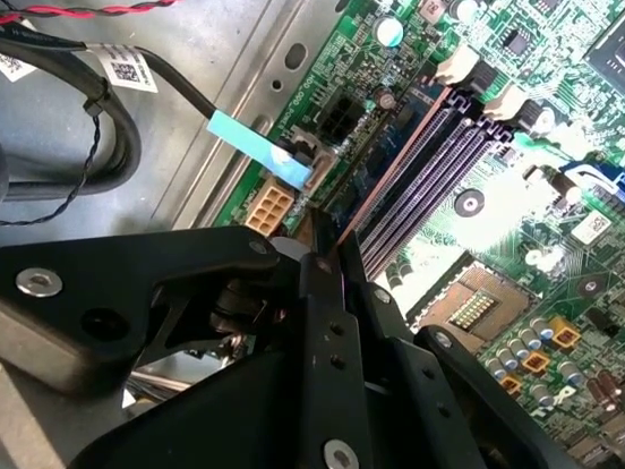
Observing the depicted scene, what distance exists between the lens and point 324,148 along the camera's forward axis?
15.5 centimetres

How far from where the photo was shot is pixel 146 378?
211 mm

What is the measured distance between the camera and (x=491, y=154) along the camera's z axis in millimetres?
167

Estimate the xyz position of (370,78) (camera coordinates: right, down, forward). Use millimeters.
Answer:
(20, -52, 150)

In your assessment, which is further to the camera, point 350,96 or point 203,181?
point 203,181

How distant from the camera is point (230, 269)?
0.10m

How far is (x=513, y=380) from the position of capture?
0.23 m

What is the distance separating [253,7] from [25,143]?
10.3cm

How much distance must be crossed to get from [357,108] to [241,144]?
0.132 feet

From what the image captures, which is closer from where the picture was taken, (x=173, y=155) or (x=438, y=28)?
(x=438, y=28)

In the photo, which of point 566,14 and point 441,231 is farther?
point 441,231

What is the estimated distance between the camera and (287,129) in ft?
0.52

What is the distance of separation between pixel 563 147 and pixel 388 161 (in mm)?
68

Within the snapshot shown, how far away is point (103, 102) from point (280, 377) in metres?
0.11

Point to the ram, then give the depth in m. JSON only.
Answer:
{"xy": [385, 173], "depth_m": 0.158}

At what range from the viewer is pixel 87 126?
0.17 meters

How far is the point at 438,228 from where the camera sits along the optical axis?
18.3 cm

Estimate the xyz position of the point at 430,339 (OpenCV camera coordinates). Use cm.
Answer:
(2.9, 2.6, 11.0)
